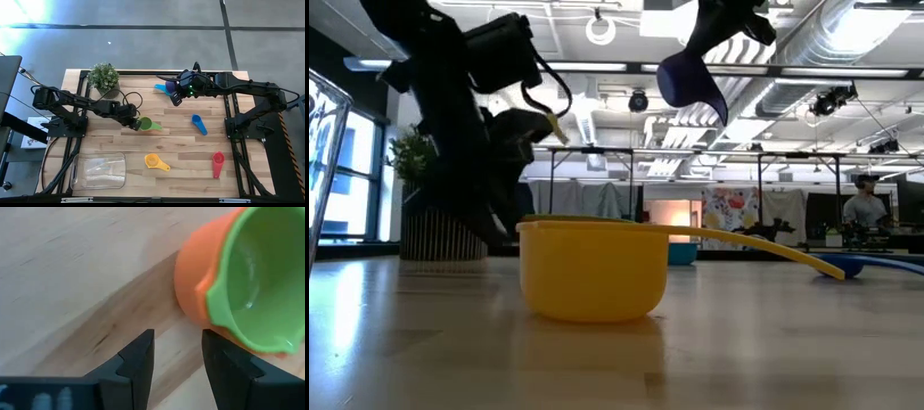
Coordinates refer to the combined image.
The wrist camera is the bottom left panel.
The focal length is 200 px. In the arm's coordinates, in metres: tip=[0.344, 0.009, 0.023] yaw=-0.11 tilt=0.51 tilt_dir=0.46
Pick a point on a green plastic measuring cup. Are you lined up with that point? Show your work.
Green plastic measuring cup: at (271, 272)
Going straight down, the gripper lands at: (157, 327)
Error right in the picture ~ 0.071 m
Error up in the picture ~ 0.039 m
Picture right, in the arm's axes = (cos(yaw), sin(yaw)) = (cos(-0.11), sin(-0.11)) = (0.994, -0.110)
Picture up, in the arm's axes = (-sin(yaw), cos(yaw)) = (0.110, 0.994)
Move = error right * picture right + error up * picture up = 0.071 * (0.994, -0.110) + 0.039 * (0.110, 0.994) = (0.075, 0.031) m
Goal = tip + move = (0.344, 0.009) + (0.075, 0.031) = (0.419, 0.040) m
Length of the move = sqrt(0.075**2 + 0.031**2) = 0.081 m
Lined up (within 0.02 m)? 0.081 >= 0.02, so no
